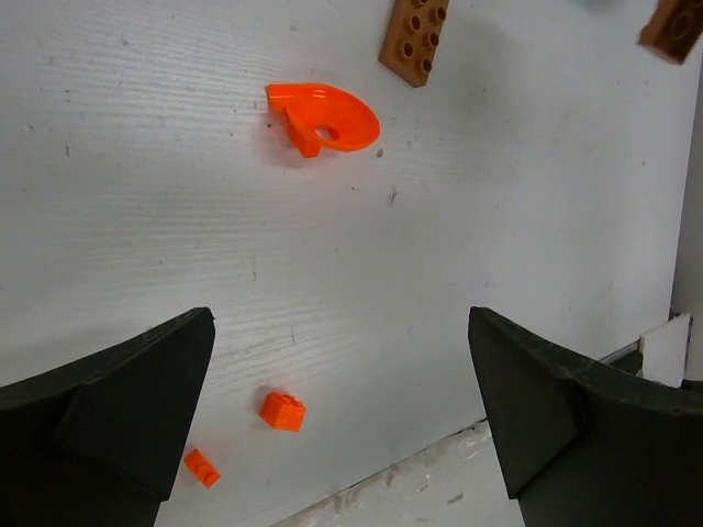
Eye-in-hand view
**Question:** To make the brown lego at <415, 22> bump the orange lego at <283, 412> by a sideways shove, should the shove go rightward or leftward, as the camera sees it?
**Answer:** leftward

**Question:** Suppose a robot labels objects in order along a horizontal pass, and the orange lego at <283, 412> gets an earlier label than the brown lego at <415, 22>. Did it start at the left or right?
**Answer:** left

